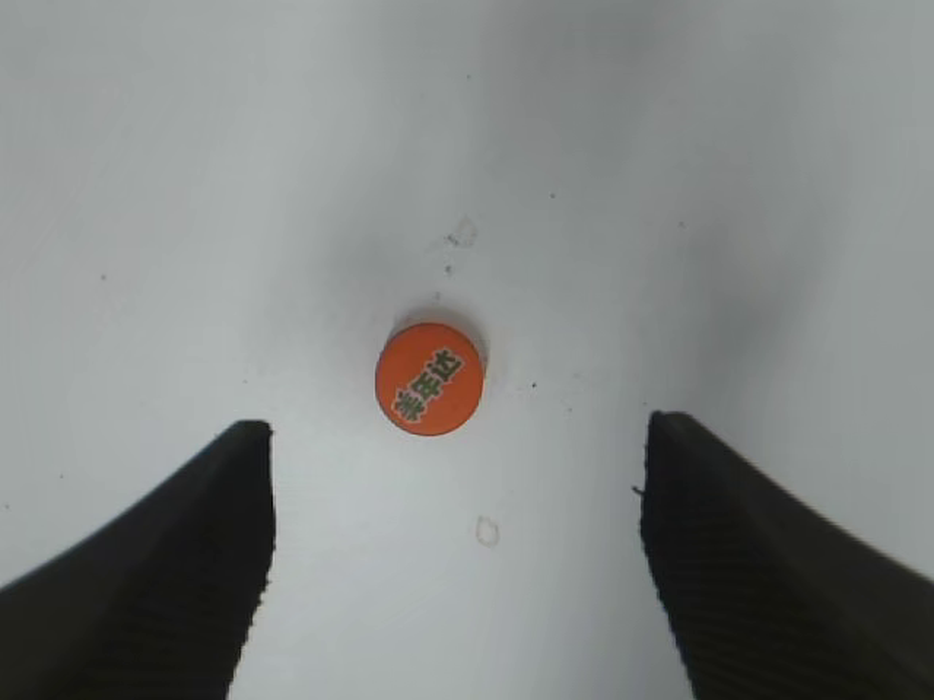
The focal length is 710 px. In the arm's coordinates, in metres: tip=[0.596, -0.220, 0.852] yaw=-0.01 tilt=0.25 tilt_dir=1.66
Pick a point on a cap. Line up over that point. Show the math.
Cap: at (428, 376)
Going straight down, the gripper lands at: (465, 382)
Gap right in the image ≈ -0.009 m
Gap up in the image ≈ 0.001 m
Image right, in the arm's axes = (cos(yaw), sin(yaw)) = (cos(-0.01), sin(-0.01)) = (1.000, -0.010)
Image up, in the arm's axes = (-sin(yaw), cos(yaw)) = (0.010, 1.000)
Move = gap right × image right + gap up × image up = -0.009 × (1.000, -0.010) + 0.001 × (0.010, 1.000) = (-0.009, 0.001) m
New position = tip + move = (0.596, -0.220) + (-0.009, 0.001) = (0.587, -0.219) m
Length of the move = √((-0.009)² + 0.001²) = 0.009 m
Lined up before the move (within 0.02 m)? 0.009 < 0.02, so yes
